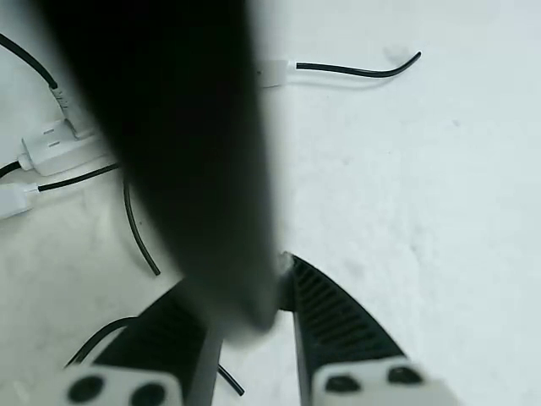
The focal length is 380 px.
Now determine: pixel (389, 257) or pixel (304, 105), which is farther from the camera?
=> pixel (304, 105)
How far away does pixel (434, 170) sit from the point where this was shot? Give it in m.
=> 0.289
How far away from the viewer does pixel (494, 205) sit? Give it in m.
=> 0.280
Is pixel (96, 167) further back in the scene than pixel (506, 85)?
=> No
Can you tell if pixel (529, 357) is more than 0.5 m away from the camera?
=> No
What is the Euclidean distance between pixel (529, 357) and pixel (494, 205)? Give it in m.
=> 0.104
